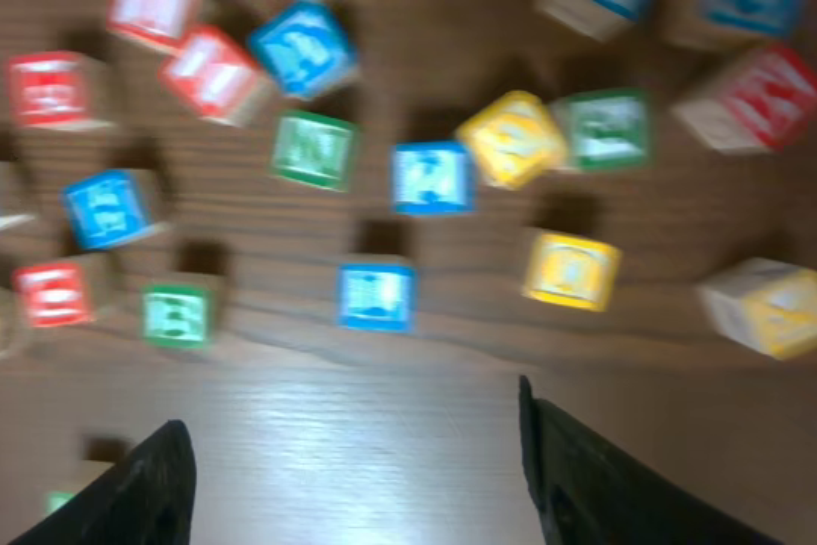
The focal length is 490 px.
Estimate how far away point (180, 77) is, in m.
0.21
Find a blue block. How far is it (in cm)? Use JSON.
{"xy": [433, 176], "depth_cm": 21.3}
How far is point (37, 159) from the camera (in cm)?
25.8
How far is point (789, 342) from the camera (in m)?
0.21
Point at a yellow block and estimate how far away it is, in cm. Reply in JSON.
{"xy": [575, 262], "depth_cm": 21.4}
